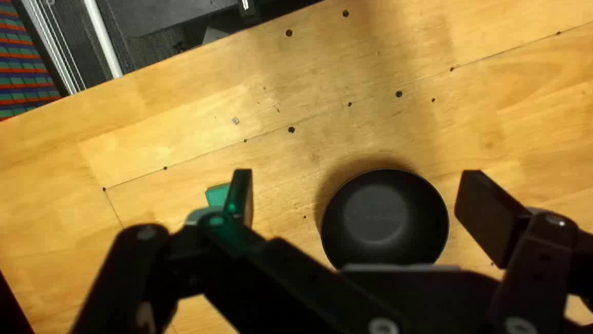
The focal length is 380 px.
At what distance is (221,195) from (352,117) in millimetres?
219

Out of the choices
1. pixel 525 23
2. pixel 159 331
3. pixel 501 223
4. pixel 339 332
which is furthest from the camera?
pixel 525 23

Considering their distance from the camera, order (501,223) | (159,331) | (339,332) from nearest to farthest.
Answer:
1. (339,332)
2. (159,331)
3. (501,223)

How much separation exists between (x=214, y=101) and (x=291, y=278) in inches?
18.52

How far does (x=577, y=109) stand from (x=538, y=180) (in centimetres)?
10.5

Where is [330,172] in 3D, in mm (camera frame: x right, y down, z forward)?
(48, 7, 536)

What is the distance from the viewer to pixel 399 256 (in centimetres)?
52.2

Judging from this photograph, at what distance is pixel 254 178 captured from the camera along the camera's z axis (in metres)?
0.54

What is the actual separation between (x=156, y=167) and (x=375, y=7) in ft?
1.23

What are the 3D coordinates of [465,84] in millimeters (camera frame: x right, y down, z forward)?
(224, -110, 506)

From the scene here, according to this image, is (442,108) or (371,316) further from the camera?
(442,108)

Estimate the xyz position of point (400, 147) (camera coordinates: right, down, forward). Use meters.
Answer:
(0.144, -0.027, 0.524)

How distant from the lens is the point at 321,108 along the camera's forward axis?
52.1 cm

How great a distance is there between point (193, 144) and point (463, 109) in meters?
0.38

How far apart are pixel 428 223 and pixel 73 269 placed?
20.96 inches

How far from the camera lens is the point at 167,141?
1.765ft

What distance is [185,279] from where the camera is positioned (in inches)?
4.49

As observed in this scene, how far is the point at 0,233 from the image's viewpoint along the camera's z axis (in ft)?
1.88

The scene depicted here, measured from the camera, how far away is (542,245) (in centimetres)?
9.9

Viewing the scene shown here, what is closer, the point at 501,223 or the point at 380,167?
the point at 501,223

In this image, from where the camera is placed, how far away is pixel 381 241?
535mm

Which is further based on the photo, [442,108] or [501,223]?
[442,108]

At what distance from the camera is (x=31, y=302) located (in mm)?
592
